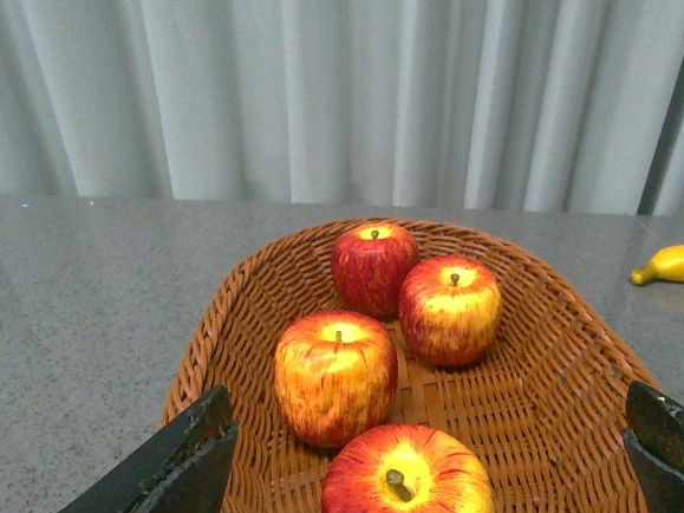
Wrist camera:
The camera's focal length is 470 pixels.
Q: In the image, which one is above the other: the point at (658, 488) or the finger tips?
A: the finger tips
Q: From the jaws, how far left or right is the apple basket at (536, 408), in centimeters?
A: 9.1 centimeters to the right
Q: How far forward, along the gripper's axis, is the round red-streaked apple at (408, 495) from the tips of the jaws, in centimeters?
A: roughly 3.3 centimeters
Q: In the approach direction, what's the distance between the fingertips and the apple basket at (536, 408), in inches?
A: roughly 5.6 inches
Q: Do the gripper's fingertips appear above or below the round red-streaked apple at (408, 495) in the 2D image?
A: above
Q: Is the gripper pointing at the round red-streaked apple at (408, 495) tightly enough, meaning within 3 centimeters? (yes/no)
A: no
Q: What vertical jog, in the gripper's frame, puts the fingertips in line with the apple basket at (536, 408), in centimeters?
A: 14.3 centimeters down
